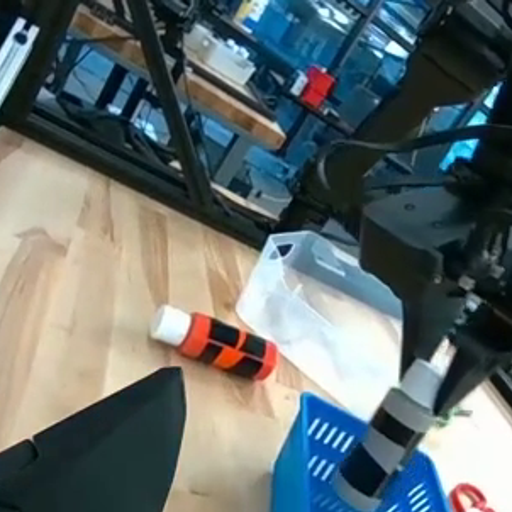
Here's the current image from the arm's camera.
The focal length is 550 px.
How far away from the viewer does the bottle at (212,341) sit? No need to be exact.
42 centimeters
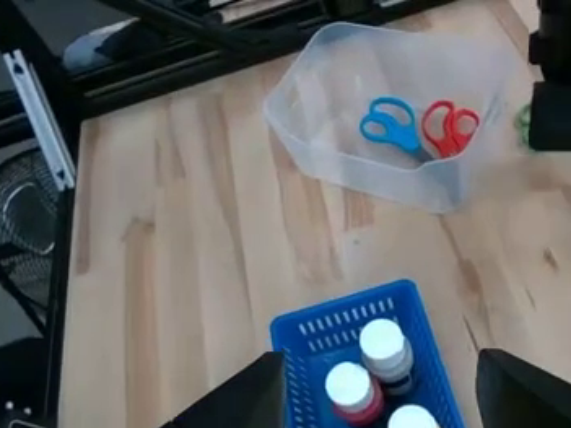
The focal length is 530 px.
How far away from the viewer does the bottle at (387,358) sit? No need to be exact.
32 centimeters
